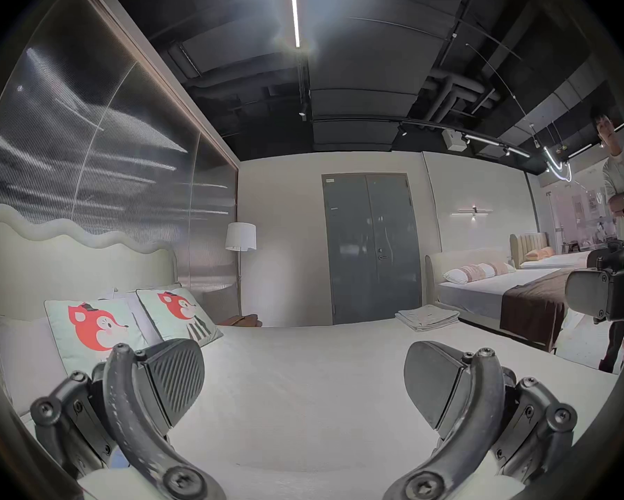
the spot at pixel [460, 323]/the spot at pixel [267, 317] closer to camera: The spot at pixel [460, 323].
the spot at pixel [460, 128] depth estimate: 2.1 m.
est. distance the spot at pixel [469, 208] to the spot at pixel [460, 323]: 3.1 m.
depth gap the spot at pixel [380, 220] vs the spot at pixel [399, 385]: 2.4 m.
